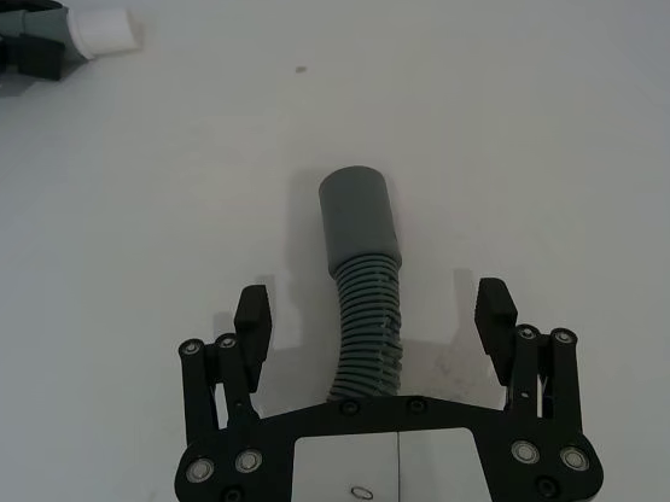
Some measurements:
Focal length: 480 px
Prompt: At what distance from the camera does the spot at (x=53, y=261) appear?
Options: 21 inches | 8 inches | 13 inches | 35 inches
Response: 8 inches

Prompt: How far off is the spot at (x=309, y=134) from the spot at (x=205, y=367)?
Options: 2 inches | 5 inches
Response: 5 inches

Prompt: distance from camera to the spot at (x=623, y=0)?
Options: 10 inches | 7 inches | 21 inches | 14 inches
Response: 10 inches

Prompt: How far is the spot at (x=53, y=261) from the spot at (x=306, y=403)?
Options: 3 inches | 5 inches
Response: 5 inches

